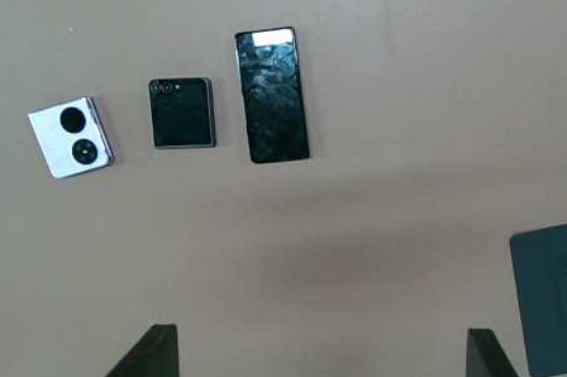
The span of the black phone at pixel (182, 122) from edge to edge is 7cm.
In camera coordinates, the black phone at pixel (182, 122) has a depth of 58cm.
